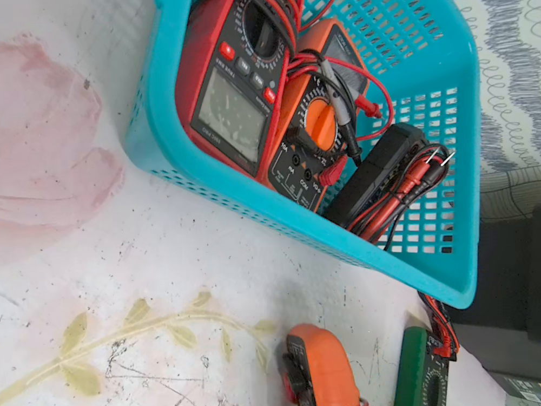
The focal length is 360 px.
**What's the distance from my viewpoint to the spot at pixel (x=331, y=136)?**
13.8 inches

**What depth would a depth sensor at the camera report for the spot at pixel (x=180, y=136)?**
5.9 inches

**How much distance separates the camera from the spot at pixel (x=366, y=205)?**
14.1 inches

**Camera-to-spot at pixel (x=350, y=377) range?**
11.1 inches

